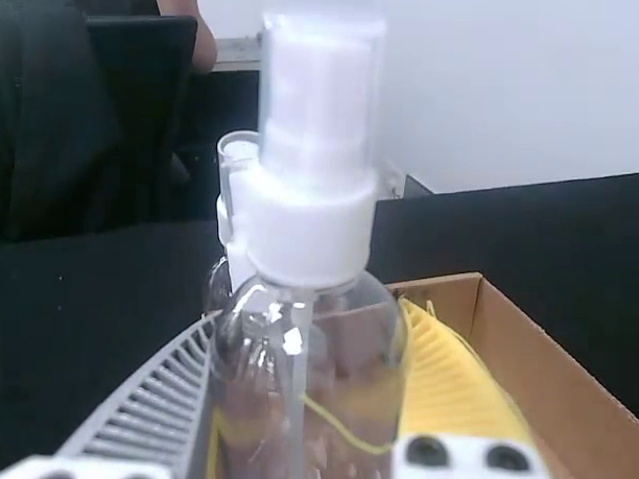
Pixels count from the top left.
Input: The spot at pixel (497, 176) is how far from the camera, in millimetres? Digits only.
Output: 1124
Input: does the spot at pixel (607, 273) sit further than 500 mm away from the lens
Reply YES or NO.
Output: NO
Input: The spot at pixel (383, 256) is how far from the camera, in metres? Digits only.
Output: 0.393
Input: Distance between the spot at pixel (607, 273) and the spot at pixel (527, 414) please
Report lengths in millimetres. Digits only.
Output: 206
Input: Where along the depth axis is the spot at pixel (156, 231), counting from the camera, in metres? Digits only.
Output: 0.413
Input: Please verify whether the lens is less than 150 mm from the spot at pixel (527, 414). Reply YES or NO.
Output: NO
